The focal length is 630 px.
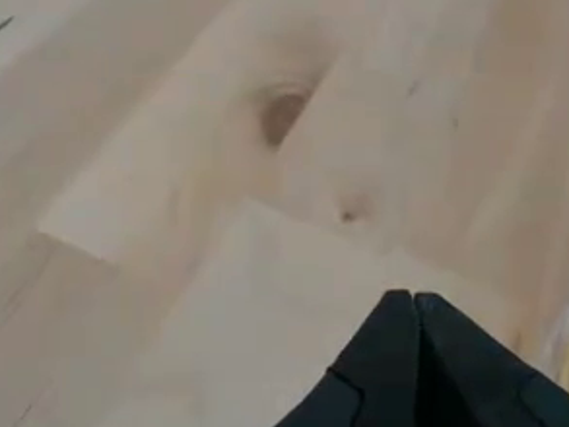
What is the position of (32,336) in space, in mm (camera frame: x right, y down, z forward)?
(-59, 29, 155)

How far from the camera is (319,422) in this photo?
0.062 metres

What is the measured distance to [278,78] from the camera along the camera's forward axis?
0.211 m

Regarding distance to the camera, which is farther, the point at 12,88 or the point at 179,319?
the point at 12,88

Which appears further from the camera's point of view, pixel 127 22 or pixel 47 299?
pixel 127 22

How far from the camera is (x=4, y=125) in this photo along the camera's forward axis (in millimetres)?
191

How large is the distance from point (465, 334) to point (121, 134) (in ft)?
0.446

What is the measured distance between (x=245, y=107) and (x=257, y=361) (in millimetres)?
85

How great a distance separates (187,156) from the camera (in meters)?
0.190

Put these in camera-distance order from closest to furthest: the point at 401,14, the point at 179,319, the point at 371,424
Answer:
1. the point at 371,424
2. the point at 179,319
3. the point at 401,14

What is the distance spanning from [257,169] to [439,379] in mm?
121

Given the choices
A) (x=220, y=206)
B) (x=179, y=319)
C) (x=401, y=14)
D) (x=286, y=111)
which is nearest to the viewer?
(x=179, y=319)

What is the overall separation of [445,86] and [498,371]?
0.161 meters

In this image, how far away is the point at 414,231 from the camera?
180mm

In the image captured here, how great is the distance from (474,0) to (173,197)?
0.149 m

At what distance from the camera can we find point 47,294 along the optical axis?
0.531ft

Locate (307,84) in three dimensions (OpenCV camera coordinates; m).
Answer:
(0.008, -0.043, 0.211)

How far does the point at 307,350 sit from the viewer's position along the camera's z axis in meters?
0.157

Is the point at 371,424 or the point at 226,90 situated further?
the point at 226,90

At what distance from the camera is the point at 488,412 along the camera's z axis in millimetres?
63

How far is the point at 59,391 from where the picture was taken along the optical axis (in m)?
0.148

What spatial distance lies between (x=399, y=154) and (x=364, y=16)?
0.067 m

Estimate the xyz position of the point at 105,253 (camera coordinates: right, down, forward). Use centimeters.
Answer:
(-4.6, 1.0, 16.9)
